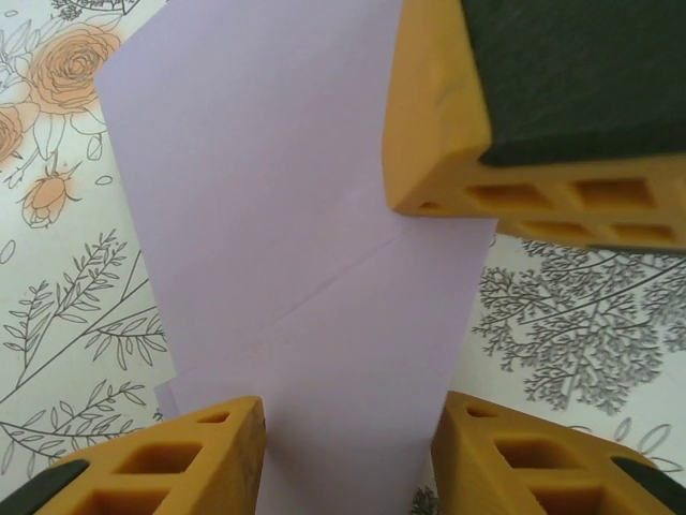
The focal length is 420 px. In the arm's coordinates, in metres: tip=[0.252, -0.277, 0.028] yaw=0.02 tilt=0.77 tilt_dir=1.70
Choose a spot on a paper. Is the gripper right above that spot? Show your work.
Paper: at (311, 299)
Spot straight below the gripper: (347, 414)
Gap right in the image ≈ -0.007 m
Gap up in the image ≈ 0.026 m
Image right, in the arm's axes = (cos(yaw), sin(yaw)) = (cos(0.02), sin(0.02)) = (1.000, 0.020)
Image up, in the arm's axes = (-sin(yaw), cos(yaw)) = (-0.020, 1.000)
Move = gap right × image right + gap up × image up = -0.007 × (1.000, 0.020) + 0.026 × (-0.020, 1.000) = (-0.008, 0.026) m
Goal = tip + move = (0.252, -0.277) + (-0.008, 0.026) = (0.244, -0.251) m
Length of the move = √((-0.008)² + 0.026²) = 0.027 m
Lined up (within 0.02 m)? 0.027 ≥ 0.02, so no
